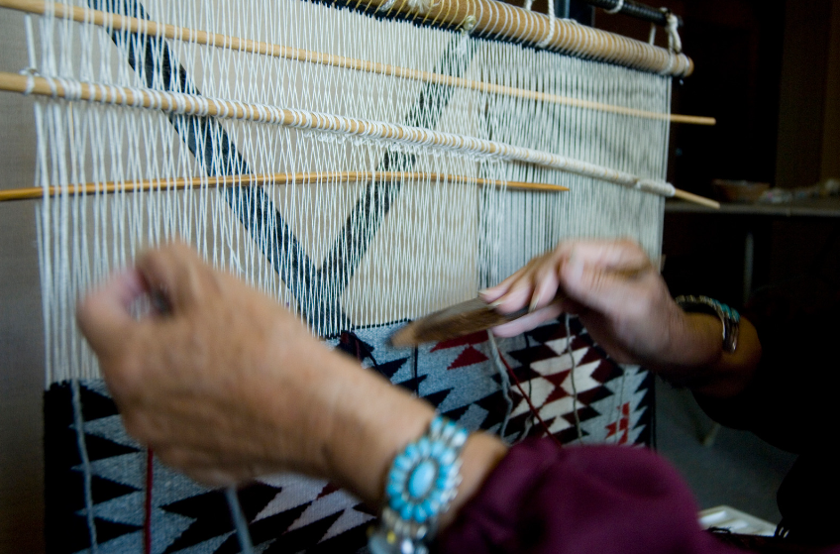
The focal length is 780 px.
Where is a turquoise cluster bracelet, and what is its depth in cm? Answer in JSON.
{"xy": [719, 312], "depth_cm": 60.9}
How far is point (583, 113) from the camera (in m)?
0.66
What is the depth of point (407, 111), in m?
0.55
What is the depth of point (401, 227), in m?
0.57
